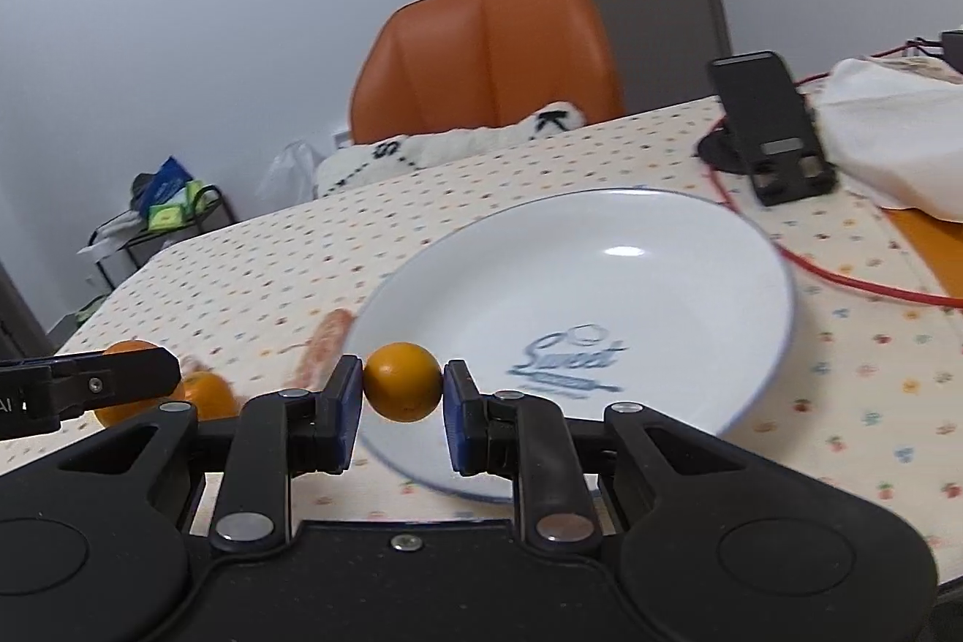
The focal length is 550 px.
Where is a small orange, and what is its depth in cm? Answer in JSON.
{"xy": [401, 380], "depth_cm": 12.9}
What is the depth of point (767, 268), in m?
0.195
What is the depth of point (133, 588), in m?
0.041
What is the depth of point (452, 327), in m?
0.289
